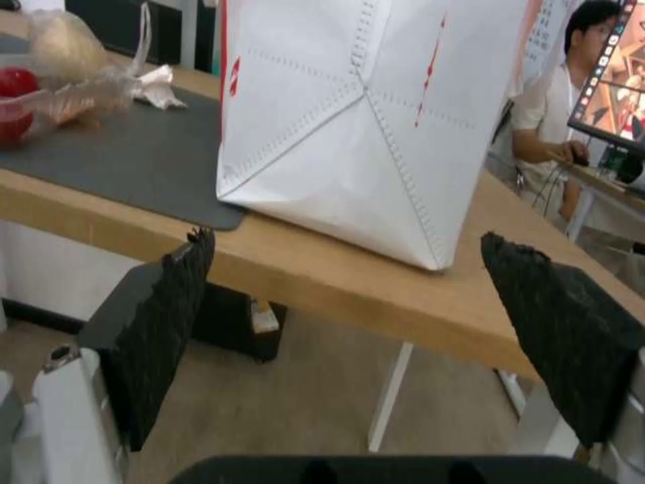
Prompt: How much depth separates pixel (220, 179) from pixel (225, 406)? I need it in cm.
Response: 83.1

Prompt: Distance of pixel (93, 292) from the lens? I need it in cm.
Response: 116.1

Prompt: Pixel (22, 236) from pixel (220, 179), distance? I need it in cm.
Response: 123.3

Prompt: How far is it from pixel (473, 444) over to pixel (259, 236)? I need it in cm.
Response: 128.8

Prompt: If I'm looking through this camera, how far away is pixel (22, 236)? I need it in cm.
Response: 109.7

